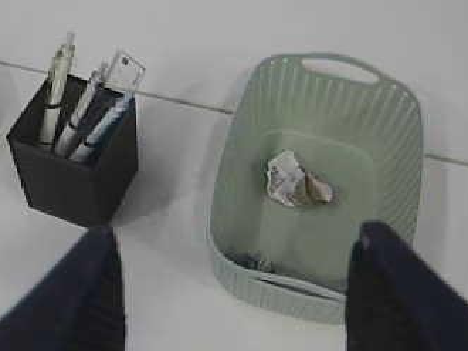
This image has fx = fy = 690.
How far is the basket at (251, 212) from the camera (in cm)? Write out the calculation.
Real span ≈ 22.9 cm
Edges: (291, 314), (347, 59)
Span in the image = √((347 − 291)² + (314 − 59)²) = 261 px
Distance from the camera = focal length × real span / span in the image = 690 × 22.9 / 261 = 60.5 cm
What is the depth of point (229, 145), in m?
0.553
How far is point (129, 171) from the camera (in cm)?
60.4
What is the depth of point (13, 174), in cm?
62.0
